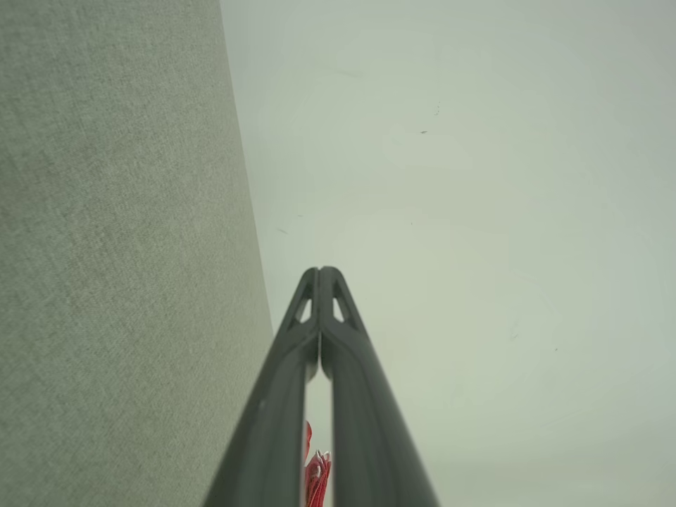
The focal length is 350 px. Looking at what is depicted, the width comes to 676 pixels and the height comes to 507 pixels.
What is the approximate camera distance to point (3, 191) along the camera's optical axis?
125mm

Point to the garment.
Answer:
(317, 479)

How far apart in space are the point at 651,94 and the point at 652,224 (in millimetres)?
195

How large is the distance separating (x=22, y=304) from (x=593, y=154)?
0.642m

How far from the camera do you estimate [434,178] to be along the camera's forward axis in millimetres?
523

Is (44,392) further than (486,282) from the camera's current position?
No

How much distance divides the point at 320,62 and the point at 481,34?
21.0 cm

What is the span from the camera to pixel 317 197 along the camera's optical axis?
1.775 feet

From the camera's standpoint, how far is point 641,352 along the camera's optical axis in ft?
2.094

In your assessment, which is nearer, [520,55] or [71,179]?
[71,179]

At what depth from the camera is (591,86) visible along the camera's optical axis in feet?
1.532

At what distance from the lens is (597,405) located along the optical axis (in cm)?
68.7

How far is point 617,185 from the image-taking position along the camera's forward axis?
20.38 inches

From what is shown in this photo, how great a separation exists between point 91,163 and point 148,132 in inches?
2.65

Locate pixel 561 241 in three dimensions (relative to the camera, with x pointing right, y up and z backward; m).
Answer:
(0.355, 0.018, -0.556)

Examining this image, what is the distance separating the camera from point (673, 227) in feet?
1.769

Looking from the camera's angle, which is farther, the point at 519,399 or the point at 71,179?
the point at 519,399

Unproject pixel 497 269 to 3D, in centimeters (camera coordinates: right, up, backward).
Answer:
(26.5, -2.7, -57.9)
